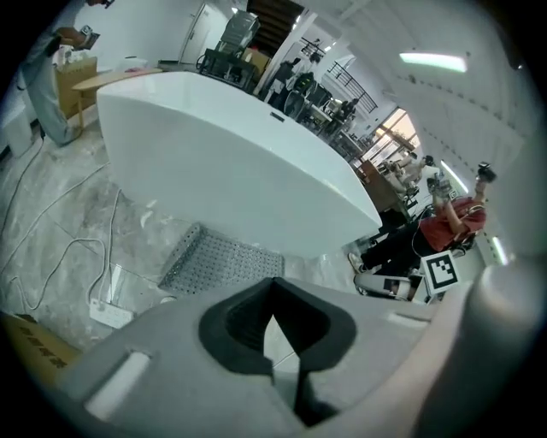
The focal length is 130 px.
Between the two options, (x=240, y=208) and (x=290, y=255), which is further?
(x=290, y=255)

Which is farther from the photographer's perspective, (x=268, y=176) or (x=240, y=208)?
(x=240, y=208)

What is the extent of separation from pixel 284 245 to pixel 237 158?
1.873 feet

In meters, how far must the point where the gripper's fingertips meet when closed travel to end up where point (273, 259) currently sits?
0.69

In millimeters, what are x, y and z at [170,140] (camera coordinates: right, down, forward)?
(-326, -245, 301)

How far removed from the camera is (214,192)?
470 mm

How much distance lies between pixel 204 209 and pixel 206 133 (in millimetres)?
344

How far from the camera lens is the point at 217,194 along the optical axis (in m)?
0.48

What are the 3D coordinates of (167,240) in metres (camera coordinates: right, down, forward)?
(-0.540, 0.109, 0.533)

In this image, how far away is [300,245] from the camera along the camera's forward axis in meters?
0.78

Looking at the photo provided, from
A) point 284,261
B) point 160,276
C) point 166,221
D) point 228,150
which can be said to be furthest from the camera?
point 284,261

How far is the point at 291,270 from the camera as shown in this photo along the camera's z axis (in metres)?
0.79

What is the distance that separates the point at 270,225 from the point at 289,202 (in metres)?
0.18

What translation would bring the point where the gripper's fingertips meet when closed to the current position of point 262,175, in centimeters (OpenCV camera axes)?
(-4.8, -19.6, 30.3)

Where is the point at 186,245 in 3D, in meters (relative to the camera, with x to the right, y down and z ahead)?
(-0.436, 0.133, 0.560)

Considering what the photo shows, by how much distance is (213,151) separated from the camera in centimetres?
34.4

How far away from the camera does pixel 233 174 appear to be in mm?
409

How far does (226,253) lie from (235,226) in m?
0.16

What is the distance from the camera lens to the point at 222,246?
25.86 inches

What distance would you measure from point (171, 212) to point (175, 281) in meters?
0.35

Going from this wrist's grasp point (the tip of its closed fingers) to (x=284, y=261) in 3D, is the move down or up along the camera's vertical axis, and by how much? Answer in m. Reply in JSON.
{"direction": "down", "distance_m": 0.215}

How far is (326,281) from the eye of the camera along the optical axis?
0.88 meters

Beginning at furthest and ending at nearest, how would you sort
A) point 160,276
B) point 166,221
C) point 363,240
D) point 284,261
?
1. point 363,240
2. point 284,261
3. point 166,221
4. point 160,276

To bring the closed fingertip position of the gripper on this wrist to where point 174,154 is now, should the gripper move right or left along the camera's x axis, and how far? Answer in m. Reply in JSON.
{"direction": "left", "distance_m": 0.340}

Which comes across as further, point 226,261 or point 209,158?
point 226,261

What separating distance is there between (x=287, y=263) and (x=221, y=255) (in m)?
0.41

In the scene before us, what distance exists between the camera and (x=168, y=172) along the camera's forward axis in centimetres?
39.2
